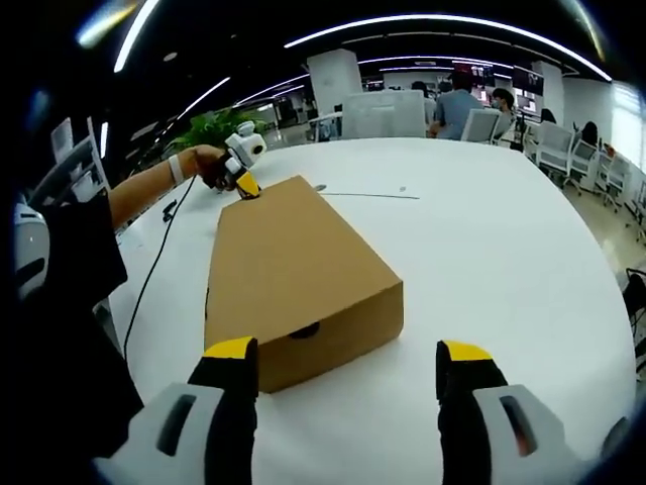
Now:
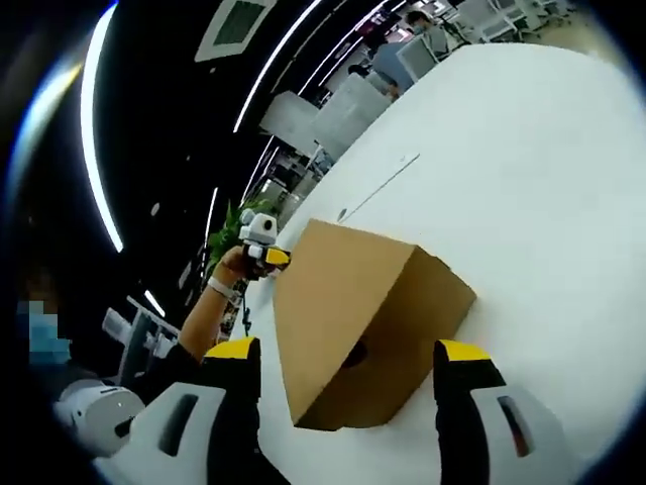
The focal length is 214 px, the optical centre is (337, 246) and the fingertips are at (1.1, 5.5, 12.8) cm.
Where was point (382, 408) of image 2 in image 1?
[283, 377]
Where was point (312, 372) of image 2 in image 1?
[246, 320]
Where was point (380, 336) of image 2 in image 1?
[328, 327]
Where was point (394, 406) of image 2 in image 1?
[293, 380]
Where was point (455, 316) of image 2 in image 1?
[385, 337]
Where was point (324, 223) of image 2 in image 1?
[310, 188]
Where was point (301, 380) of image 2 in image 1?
[228, 317]
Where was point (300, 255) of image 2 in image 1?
[270, 198]
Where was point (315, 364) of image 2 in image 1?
[256, 316]
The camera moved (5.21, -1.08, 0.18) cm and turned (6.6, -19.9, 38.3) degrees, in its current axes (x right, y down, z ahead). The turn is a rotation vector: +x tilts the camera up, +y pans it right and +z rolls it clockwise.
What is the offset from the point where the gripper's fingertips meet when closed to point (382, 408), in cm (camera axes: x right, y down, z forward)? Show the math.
Same point in image 1: (283, 377)
Lens distortion: large, but it mostly cancels out here
Corrected for the turn = (283, 377) rotated by (-6.6, 19.9, -38.3) degrees = (466, 400)
Shift in x = 466 - 382 = 84 px
Pixels from centre = 466 - 337 = 129 px
Depth = (focal length · move right - pixels from centre · move ahead) / shift = (214 · 5.21 - 129 · 0.18) / 84 = (1114.94 - 23.22) / 84 = 1091.72 / 84 = 13.0 cm
Right of the camera ≈ 3.5 cm
Down from the camera ≈ 12.7 cm
From the fingertips = (right, down, depth) - fingertips = (3.5, 12.7, 13.0) - (1.1, 5.5, 12.8) = (2.4, 7.2, 0.2) cm
Would closing now pinch that exact spot? no
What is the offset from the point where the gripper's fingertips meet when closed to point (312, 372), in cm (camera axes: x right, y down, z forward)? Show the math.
Same point in image 1: (246, 320)
Lens distortion: large, but it mostly cancels out here
Corrected for the turn = (246, 320) rotated by (-6.6, 19.9, -38.3) degrees = (390, 362)
Shift in x = 390 - 312 = 78 px
Pixels from centre = 390 - 337 = 53 px
Depth = (focal length · move right - pixels from centre · move ahead) / shift = (214 · 5.21 - 53 · 0.18) / 78 = (1114.94 - 9.54) / 78 = 1105.4 / 78 = 14.2 cm
Right of the camera ≈ -1.9 cm
Down from the camera ≈ 9.6 cm
From the fingertips = (right, down, depth) - fingertips = (-1.9, 9.6, 14.2) - (1.1, 5.5, 12.8) = (-3.0, 4.1, 1.4) cm
Would closing now pinch that exact spot? no
